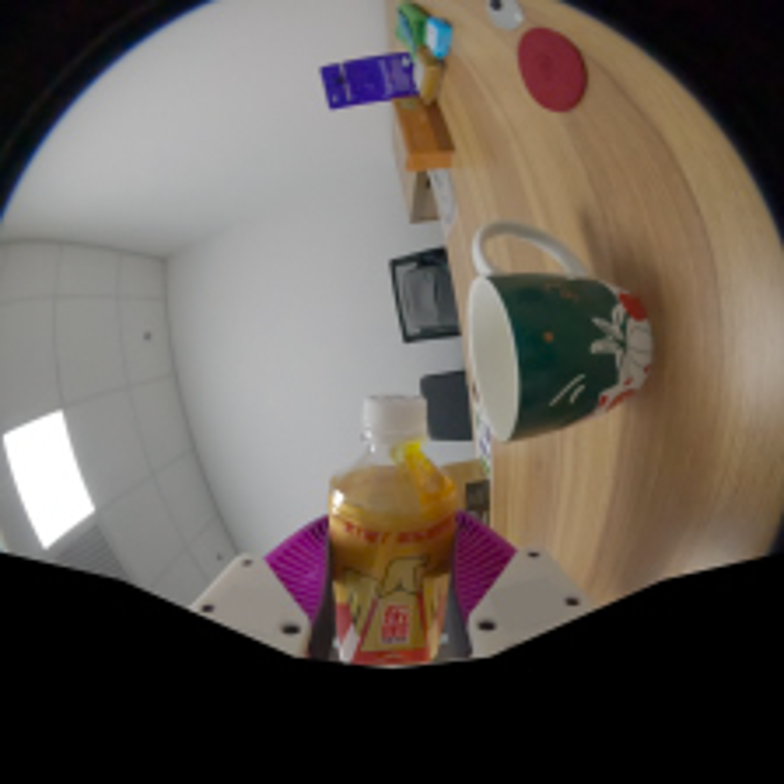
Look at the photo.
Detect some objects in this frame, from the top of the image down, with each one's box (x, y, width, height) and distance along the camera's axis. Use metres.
1. green mug: [469, 220, 185, 221]; 0.108 m
2. black office chair: [388, 248, 74, 95]; 1.243 m
3. black office chair: [420, 371, 52, 70]; 1.626 m

